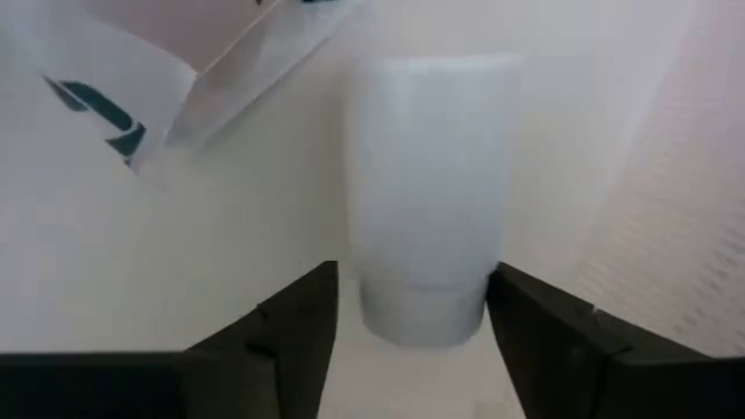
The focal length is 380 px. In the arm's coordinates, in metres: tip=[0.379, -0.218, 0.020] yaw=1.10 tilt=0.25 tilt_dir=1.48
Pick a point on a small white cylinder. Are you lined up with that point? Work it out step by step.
Small white cylinder: at (425, 175)
Where the gripper would land: (410, 274)
Offset right in the image ~ -0.004 m
Offset up in the image ~ 0.032 m
Image right, in the arm's axes = (cos(yaw), sin(yaw)) = (cos(1.10), sin(1.10)) = (0.454, 0.891)
Image up, in the arm's axes = (-sin(yaw), cos(yaw)) = (-0.891, 0.454)
Move = offset right * image right + offset up * image up = -0.004 * (0.454, 0.891) + 0.032 * (-0.891, 0.454) = (-0.030, 0.011) m
Goal = tip + move = (0.379, -0.218) + (-0.030, 0.011) = (0.349, -0.207) m
Length of the move = sqrt((-0.030)**2 + 0.011**2) = 0.032 m
Lined up (within 0.02 m)? 0.032 >= 0.02, so no
